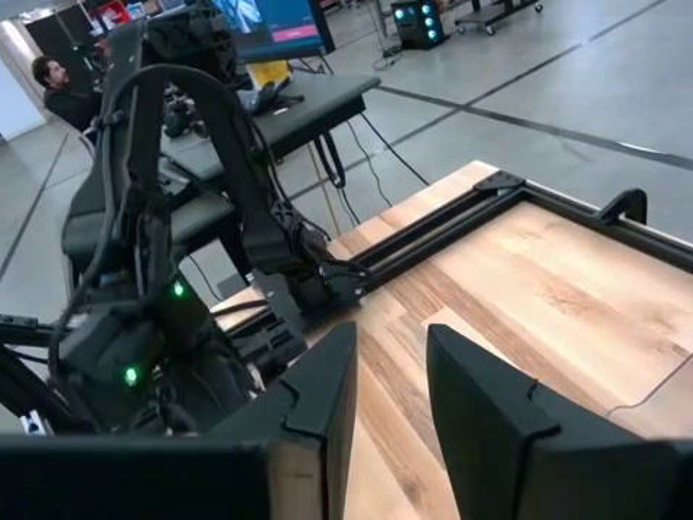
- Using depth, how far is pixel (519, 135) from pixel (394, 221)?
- Looks like 230.2 centimetres.
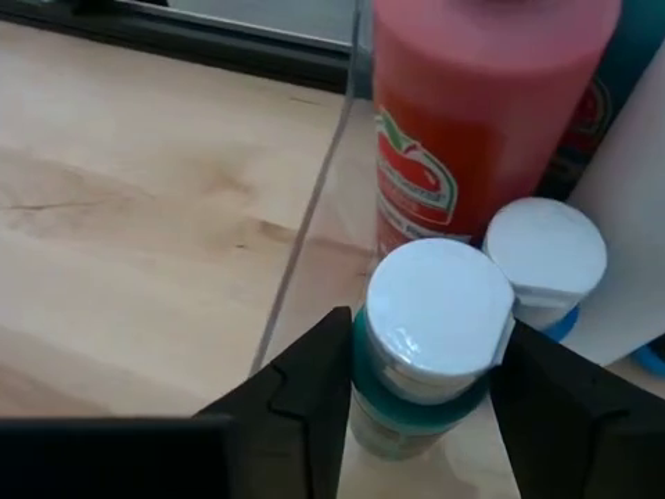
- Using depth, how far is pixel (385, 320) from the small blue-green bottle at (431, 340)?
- Looks like 0.9 centimetres.
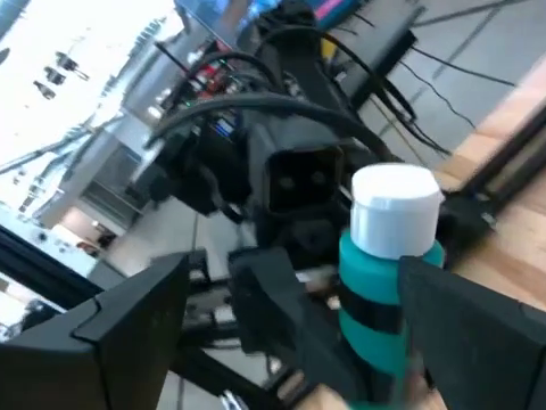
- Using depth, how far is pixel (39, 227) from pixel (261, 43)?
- Looks like 406.1 centimetres.
